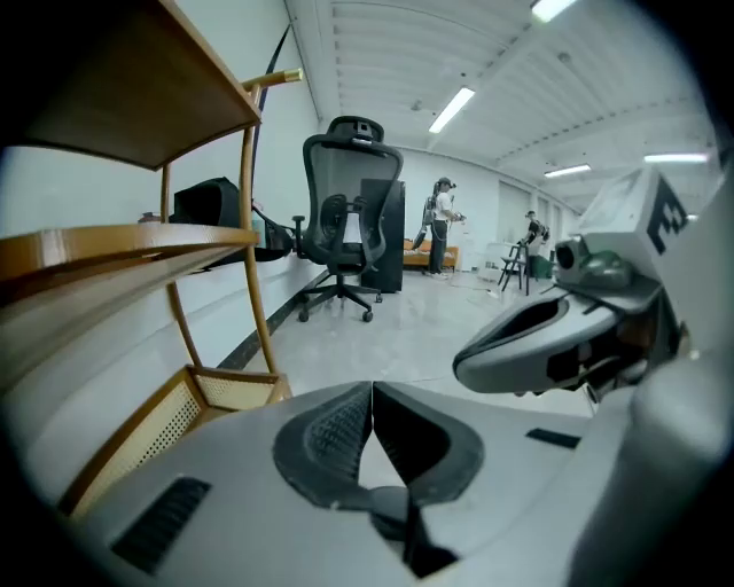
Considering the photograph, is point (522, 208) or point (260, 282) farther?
point (522, 208)

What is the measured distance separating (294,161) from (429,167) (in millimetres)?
3310

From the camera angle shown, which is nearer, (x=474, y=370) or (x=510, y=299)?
(x=474, y=370)

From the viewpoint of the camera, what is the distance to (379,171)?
82.9cm

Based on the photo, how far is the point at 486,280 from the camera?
2712 millimetres

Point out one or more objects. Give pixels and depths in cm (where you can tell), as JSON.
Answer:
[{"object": "black office chair", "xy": [345, 217], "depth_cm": 87.3}, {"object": "cane bottom shelf", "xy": [172, 420]}]

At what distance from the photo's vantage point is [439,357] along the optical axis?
70.5cm

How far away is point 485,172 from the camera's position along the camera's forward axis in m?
3.498

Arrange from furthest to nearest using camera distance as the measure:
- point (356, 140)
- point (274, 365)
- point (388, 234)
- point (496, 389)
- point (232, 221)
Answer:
1. point (388, 234)
2. point (356, 140)
3. point (232, 221)
4. point (274, 365)
5. point (496, 389)

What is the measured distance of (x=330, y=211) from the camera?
0.901 metres

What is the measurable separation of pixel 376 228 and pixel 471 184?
4304 mm

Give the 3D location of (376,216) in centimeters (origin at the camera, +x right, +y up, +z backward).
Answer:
(4.1, 48.1, -99.8)

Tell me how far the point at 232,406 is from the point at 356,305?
1.067 metres

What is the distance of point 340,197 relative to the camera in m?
0.875

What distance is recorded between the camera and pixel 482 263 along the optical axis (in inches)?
155.14

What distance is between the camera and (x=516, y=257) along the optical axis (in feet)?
5.999

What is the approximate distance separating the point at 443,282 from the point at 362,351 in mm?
2013

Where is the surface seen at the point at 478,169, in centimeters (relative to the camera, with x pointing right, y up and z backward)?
(284.1, 329.1, -347.3)
